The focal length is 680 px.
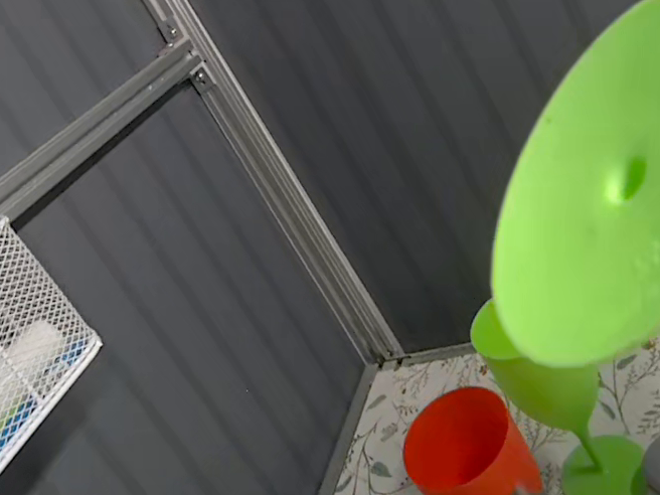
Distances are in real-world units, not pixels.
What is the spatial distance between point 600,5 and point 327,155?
0.344 metres

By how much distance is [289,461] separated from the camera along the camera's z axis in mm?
799

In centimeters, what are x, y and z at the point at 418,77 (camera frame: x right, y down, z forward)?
(9.4, -17.5, 72.3)

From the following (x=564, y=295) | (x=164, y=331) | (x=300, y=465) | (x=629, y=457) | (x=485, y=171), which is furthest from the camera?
(x=300, y=465)

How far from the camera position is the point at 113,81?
695 millimetres

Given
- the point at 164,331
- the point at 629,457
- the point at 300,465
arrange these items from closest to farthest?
the point at 629,457 → the point at 164,331 → the point at 300,465

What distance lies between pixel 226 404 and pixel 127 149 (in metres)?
0.273

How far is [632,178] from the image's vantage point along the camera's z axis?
13.0 centimetres

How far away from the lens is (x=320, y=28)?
2.388 feet

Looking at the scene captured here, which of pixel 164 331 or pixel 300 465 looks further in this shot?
pixel 300 465

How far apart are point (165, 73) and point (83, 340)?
1.183 feet

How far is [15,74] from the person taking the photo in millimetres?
599

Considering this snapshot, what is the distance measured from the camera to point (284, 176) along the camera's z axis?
85.1 centimetres

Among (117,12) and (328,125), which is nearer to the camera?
(117,12)

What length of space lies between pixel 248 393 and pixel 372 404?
168 mm

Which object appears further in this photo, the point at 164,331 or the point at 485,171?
the point at 485,171

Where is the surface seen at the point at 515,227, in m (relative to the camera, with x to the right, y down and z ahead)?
(0.041, -0.005, 0.155)

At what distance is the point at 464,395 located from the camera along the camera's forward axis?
527 mm

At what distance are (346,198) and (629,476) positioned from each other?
0.410m

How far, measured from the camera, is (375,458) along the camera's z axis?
0.785 m

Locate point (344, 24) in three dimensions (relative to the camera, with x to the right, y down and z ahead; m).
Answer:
(0.015, -0.229, 0.716)

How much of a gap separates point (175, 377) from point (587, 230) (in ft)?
1.980

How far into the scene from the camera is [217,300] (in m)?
0.756
